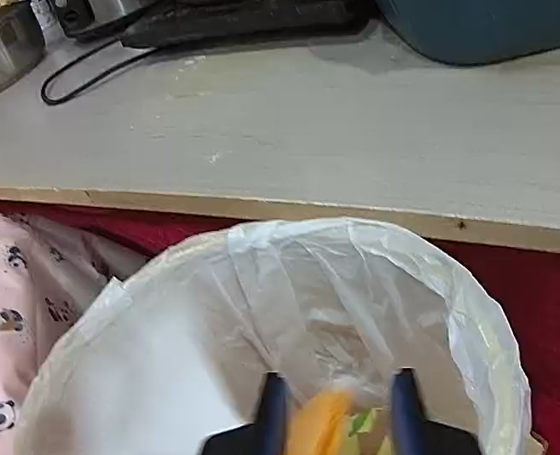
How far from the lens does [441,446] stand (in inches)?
3.45

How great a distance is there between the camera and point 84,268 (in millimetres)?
542

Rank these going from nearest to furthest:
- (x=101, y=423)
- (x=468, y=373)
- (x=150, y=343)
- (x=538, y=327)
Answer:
(x=468, y=373) → (x=101, y=423) → (x=150, y=343) → (x=538, y=327)

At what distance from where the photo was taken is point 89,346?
0.295 metres

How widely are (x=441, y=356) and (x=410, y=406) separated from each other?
0.586 feet

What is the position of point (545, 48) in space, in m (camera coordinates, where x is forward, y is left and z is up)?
(0.342, -0.193, 0.137)

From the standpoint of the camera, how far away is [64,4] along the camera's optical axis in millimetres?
690

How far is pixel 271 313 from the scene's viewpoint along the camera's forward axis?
13.17 inches

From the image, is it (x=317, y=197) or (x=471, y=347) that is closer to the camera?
(x=471, y=347)

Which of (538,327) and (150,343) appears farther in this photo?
(538,327)

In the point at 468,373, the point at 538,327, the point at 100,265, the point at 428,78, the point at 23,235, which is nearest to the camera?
the point at 468,373

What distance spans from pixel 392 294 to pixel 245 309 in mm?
103

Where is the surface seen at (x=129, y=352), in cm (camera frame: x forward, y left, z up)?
(31.5, 9.5, -7.6)

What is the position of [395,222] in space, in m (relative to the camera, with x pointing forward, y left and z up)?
(0.270, -0.060, 0.003)

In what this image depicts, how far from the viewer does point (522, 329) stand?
40.3 centimetres

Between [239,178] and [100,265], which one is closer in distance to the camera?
[239,178]

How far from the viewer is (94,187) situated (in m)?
0.389

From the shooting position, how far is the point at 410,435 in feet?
0.302

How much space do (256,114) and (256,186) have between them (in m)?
0.092

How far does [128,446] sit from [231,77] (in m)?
0.317

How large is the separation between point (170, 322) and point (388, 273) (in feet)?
0.474

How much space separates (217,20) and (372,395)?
0.372 m

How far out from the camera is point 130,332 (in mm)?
314
